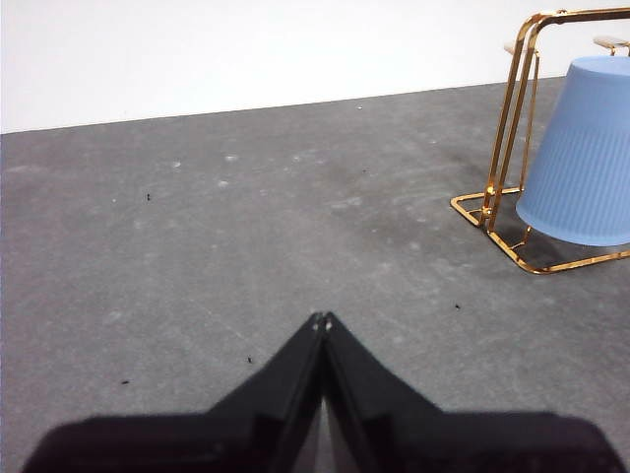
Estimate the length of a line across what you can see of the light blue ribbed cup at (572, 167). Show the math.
True size ≈ 11.4 cm
Edges: (572, 61), (572, 241)
Size in pixels = 241 - 61 = 180 px
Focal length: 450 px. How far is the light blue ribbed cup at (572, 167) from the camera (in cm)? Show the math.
Depth = focal length · true size / size in pixels = 450 · 11.4 / 180 = 28.5 cm
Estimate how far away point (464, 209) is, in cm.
42.3
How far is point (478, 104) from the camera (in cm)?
67.9
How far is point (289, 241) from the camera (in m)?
0.379
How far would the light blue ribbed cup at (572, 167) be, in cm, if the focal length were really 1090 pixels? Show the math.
Depth = focal length · true size / size in pixels = 1090 · 11.4 / 180 = 69.0 cm
